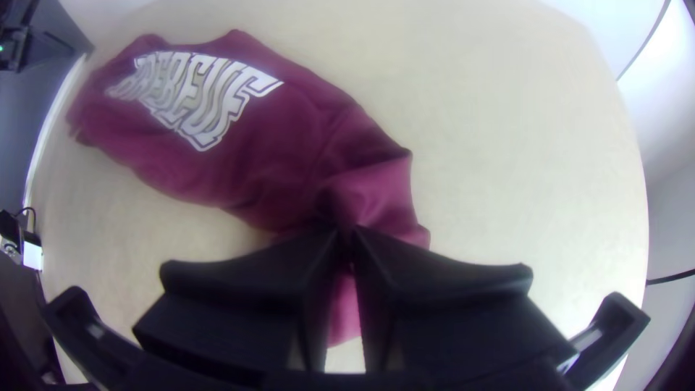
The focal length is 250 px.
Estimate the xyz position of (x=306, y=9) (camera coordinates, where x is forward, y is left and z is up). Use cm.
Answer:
(24.1, 4.7, 17.8)

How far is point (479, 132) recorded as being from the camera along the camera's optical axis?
165 millimetres

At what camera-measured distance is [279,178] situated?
0.127 meters

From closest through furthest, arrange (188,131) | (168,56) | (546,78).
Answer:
(188,131)
(546,78)
(168,56)

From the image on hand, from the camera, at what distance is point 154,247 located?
0.505ft

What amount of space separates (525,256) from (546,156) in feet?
0.269

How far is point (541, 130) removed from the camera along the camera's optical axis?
0.160 m

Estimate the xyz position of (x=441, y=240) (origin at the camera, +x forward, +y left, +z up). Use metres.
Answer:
(0.141, -0.058, -0.046)

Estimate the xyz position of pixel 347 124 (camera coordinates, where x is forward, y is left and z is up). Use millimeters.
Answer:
(143, 1, 24)

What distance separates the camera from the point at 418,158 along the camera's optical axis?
0.531 ft

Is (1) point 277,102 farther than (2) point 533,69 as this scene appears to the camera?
No

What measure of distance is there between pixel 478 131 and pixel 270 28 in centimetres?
23.1

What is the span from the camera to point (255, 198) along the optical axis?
0.129m

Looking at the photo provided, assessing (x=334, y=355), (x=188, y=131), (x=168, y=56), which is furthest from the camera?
(x=168, y=56)

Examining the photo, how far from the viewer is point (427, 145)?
0.165 m

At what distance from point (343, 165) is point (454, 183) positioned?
0.258ft

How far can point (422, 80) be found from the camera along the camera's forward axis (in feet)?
0.612

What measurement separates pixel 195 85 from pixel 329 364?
0.247m

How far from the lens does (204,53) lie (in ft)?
0.666

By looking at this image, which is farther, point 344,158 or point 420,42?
point 420,42

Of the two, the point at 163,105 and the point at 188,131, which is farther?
the point at 163,105

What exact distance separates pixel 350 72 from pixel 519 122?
0.483ft

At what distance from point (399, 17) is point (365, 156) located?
180 millimetres
